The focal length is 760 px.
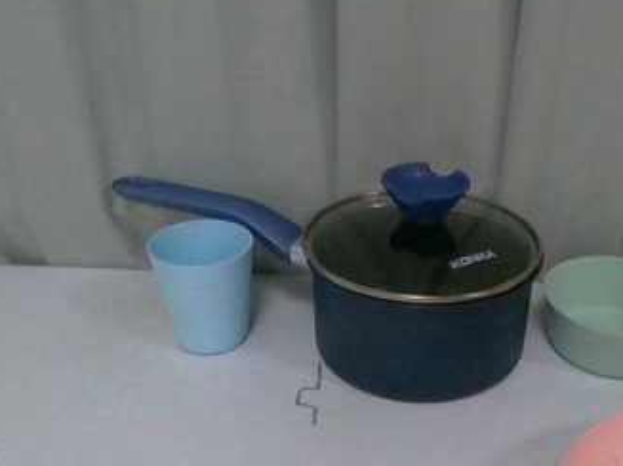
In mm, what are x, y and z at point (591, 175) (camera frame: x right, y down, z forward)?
(219, -44, 590)

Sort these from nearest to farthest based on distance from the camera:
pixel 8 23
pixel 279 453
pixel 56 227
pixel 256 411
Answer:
1. pixel 279 453
2. pixel 256 411
3. pixel 8 23
4. pixel 56 227

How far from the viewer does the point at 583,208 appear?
608mm

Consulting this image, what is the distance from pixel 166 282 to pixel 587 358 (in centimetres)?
31.1

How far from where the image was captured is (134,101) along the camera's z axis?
610 mm

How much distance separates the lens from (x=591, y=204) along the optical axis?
1.985 feet

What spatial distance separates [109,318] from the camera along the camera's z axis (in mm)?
637

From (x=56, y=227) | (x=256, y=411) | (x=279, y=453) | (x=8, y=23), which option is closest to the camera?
(x=279, y=453)

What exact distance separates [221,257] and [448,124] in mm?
202

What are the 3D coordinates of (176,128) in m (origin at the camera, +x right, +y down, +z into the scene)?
(-0.104, -0.080, 0.610)

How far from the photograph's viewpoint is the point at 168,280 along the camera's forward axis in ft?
1.80

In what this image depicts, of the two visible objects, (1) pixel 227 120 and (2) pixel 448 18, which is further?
(1) pixel 227 120

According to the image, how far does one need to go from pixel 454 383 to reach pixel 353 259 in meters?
0.11

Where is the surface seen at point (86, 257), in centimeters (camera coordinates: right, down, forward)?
(-20.2, 2.4, 70.1)

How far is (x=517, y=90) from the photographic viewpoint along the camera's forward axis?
56.0cm

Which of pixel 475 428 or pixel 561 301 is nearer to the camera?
pixel 475 428

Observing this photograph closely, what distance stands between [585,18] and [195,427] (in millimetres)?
385

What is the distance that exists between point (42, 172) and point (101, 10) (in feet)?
0.48

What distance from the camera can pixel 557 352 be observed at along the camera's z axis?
574 millimetres

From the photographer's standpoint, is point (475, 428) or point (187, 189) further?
point (187, 189)

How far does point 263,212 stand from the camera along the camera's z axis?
1.968 ft

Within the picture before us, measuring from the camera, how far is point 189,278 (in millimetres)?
543

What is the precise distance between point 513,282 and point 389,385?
0.11 m
